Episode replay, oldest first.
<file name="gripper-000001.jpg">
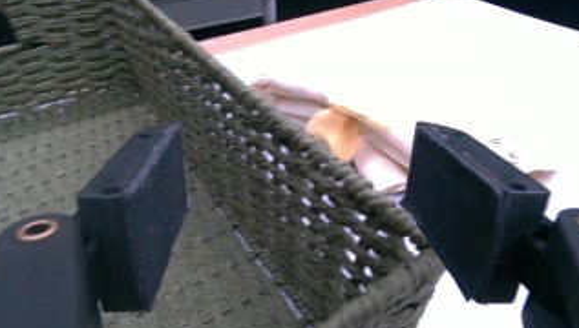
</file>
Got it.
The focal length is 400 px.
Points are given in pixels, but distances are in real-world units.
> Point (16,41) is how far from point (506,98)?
0.484 m.
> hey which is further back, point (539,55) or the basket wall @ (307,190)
Point (539,55).
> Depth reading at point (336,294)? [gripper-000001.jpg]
0.174 m.
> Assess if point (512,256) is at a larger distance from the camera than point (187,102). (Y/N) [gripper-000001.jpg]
N.
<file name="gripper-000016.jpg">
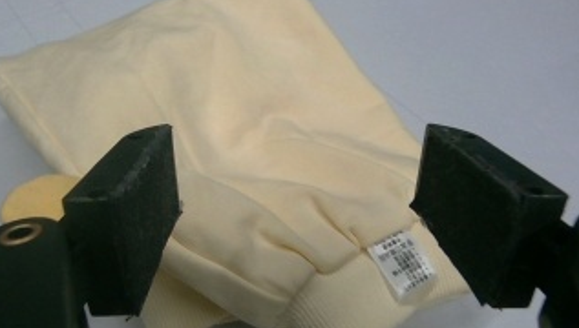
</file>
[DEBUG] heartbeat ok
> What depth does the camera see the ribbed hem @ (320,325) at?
0.124 m.
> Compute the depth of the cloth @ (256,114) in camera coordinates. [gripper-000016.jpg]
0.186 m.
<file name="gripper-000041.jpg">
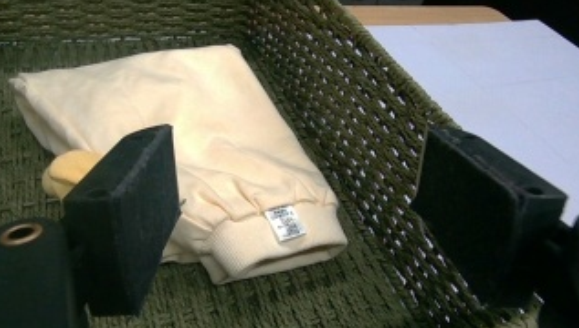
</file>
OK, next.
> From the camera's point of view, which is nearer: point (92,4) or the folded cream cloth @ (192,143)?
The folded cream cloth @ (192,143).
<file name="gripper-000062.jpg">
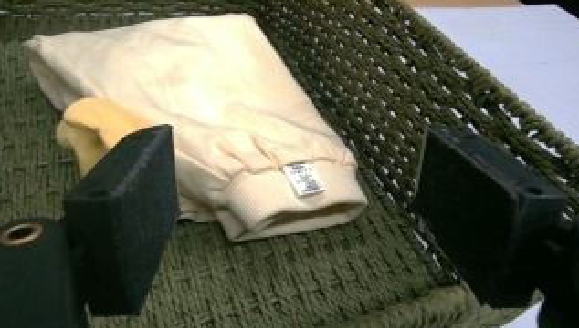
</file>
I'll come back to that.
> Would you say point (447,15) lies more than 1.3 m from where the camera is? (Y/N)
N.
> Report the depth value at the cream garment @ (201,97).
0.258 m.
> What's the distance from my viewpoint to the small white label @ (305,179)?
0.226 m.
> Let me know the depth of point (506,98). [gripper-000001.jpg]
0.408 m.
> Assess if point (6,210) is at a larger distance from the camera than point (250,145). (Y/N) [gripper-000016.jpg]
N.
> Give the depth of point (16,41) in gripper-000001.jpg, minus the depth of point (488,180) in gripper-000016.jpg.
0.291 m.
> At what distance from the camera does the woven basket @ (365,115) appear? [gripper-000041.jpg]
0.266 m.
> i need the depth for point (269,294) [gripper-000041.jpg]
0.241 m.
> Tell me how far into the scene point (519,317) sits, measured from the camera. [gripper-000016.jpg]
0.170 m.
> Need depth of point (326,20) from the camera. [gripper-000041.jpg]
0.293 m.
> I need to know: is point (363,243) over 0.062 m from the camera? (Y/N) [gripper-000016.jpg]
Y.
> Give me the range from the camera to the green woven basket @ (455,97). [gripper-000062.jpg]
0.213 m.
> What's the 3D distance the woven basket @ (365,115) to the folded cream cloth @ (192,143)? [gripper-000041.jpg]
0.117 m.
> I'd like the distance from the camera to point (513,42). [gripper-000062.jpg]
0.550 m.
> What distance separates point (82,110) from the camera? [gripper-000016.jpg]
0.147 m.
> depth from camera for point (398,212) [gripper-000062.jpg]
0.273 m.
